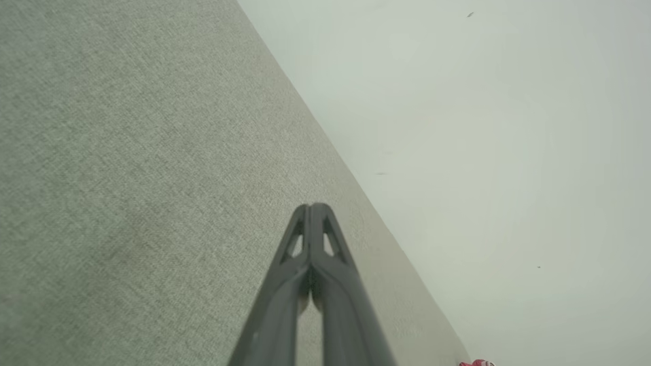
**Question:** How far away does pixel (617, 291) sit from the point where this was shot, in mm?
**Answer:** 702 mm

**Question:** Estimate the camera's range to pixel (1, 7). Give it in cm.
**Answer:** 14.7 cm

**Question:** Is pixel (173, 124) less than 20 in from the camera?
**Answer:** Yes

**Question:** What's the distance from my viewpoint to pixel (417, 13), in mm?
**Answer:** 502 mm

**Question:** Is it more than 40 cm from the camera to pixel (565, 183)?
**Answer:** Yes

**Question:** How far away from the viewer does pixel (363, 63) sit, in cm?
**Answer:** 53.8 cm

